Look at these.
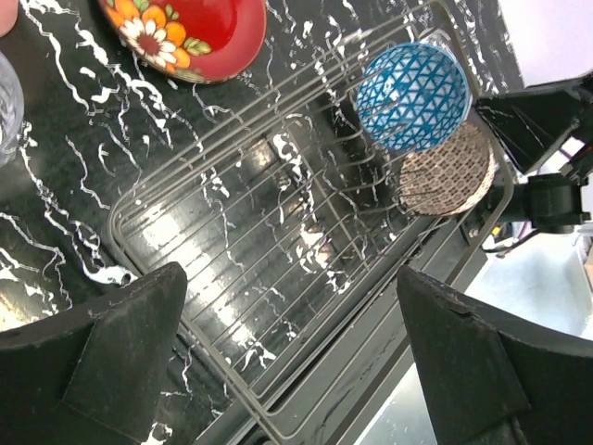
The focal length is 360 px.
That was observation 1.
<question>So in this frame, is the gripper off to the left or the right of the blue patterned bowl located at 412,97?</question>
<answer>left</answer>
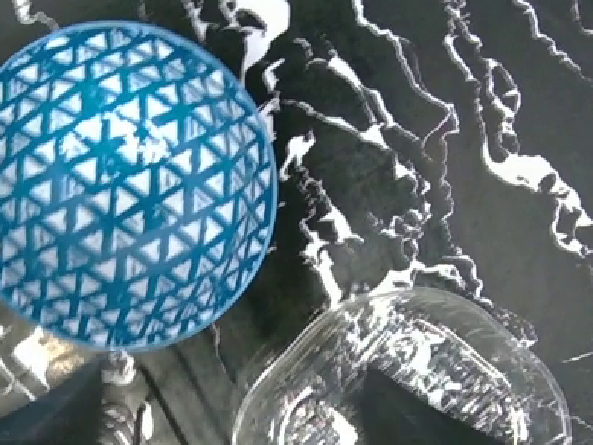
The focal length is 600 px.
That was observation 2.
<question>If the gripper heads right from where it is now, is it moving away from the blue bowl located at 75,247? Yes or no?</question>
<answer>Yes.</answer>
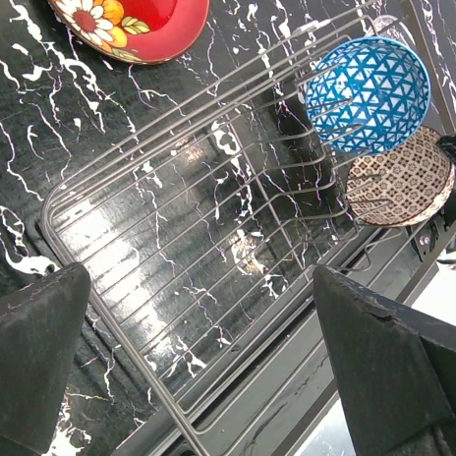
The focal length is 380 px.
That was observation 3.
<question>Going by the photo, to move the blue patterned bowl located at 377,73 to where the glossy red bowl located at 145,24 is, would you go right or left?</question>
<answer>left</answer>
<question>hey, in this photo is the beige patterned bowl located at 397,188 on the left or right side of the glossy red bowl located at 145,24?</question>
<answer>right</answer>
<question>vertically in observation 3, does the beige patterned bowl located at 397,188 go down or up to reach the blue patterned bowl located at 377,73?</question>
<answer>up</answer>
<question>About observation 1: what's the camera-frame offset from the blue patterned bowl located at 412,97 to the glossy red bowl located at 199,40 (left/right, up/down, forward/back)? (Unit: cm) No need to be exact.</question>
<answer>22 to the left, 4 up and 5 back</answer>
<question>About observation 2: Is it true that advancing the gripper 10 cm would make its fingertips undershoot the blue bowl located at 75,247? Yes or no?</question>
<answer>No.</answer>
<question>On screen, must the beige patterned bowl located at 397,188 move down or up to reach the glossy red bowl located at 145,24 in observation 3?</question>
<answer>up</answer>
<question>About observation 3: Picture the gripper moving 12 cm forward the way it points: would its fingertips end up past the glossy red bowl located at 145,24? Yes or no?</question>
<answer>No.</answer>
